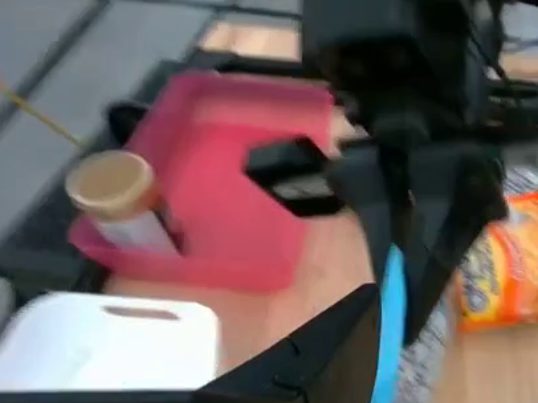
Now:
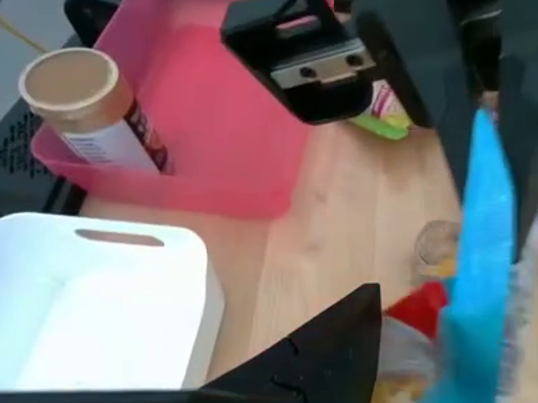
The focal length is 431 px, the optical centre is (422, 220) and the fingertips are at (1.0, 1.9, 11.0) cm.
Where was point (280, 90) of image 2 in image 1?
[281, 199]
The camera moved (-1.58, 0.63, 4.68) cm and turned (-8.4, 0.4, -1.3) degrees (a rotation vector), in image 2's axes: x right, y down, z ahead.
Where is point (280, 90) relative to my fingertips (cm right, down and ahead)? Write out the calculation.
Same point in image 1: (281, 199)
Lens distortion: small
With the camera's turn undone = (281, 199) rotated by (8.4, -0.4, 1.3) degrees = (276, 131)
Disparity in y = 131 - 90 = 41 px
Pixels from centre = 131 - 220 = -89 px
Depth = (focal length * move down - pixels from centre * move ahead) / disparity = (431 * 0.63 - (-89) * 4.68) / 41 = (271.53 - (-416.52)) / 41 = 688.05 / 41 = 16.8 cm
Right of the camera = (x - centre x) * depth / focal length = (280 - 422) * 16.8 / 431 = -5.5 cm
Down from the camera = (y - centre y) * depth / focal length = (90 - 220) * 16.8 / 431 = -5.1 cm
From the fingertips = (right, down, depth) - fingertips = (-5.5, -5.1, 16.8) - (1.0, 1.9, 11.0) = (-6.5, -7.0, 5.8) cm
Between the fingers? no
